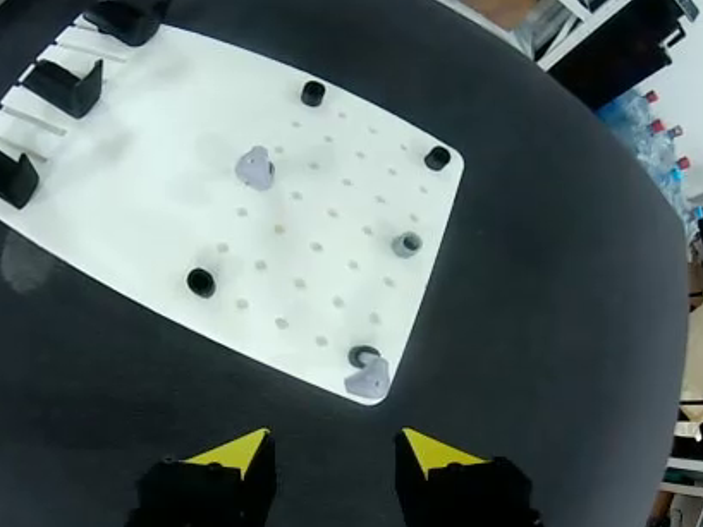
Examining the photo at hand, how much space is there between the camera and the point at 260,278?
6.43 inches

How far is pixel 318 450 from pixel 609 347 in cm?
23.8

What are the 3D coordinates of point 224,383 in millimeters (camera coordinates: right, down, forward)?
(-58, 54, 153)

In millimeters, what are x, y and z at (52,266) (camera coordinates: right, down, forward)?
(-151, -3, 138)

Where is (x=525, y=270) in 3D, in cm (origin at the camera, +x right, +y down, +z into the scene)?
(11.3, 0.2, 21.8)

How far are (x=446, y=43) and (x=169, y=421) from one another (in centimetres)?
32.3

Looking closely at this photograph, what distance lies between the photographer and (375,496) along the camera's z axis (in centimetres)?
15.8

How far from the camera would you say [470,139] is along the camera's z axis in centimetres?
23.0

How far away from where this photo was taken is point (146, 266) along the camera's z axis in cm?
14.9

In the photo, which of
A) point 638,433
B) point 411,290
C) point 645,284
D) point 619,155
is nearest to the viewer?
point 411,290

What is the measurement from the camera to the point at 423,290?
0.187m

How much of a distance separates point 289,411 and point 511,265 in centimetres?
15.8

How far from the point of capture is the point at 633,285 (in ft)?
0.859

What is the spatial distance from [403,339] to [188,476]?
12.6 centimetres

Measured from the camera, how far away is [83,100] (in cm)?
13.6

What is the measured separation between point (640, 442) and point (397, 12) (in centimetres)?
44.1

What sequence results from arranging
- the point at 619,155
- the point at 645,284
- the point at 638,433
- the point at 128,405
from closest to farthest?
the point at 128,405
the point at 638,433
the point at 645,284
the point at 619,155

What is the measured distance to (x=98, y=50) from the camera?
163 mm

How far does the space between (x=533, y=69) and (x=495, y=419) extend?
0.317m

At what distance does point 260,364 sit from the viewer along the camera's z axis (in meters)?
0.160

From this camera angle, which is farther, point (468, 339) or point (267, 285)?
point (468, 339)

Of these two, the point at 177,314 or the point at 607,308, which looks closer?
the point at 177,314
